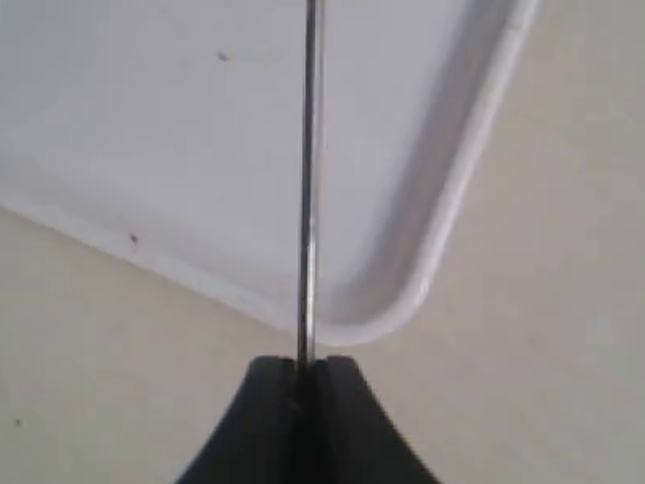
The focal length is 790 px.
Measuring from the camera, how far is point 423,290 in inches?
9.93

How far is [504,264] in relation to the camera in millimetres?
256

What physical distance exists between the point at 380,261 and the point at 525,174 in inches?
2.12

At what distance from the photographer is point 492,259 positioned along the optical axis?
0.840ft

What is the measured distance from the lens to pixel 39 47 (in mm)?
274

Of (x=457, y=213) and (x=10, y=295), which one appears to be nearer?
(x=457, y=213)

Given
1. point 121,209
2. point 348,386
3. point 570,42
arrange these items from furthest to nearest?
point 121,209 > point 570,42 > point 348,386

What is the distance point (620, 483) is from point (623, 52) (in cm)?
13.3

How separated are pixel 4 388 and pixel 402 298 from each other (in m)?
0.145

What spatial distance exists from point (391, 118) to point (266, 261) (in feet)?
0.207

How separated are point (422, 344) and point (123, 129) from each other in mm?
125

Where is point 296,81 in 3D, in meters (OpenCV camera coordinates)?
(-0.009, -0.054, 0.262)

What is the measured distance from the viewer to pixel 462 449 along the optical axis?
0.852ft

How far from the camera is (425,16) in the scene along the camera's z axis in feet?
0.838

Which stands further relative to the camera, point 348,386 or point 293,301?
point 293,301

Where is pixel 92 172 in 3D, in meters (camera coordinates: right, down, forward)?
(-0.080, -0.024, 0.273)

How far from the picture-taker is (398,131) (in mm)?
258

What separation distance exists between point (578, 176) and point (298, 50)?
99 millimetres

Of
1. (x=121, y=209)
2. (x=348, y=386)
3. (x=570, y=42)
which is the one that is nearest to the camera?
(x=348, y=386)

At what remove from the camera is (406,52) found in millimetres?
257

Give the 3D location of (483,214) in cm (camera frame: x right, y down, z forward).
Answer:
(5.2, -0.9, 25.6)

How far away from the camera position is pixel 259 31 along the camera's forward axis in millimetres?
263
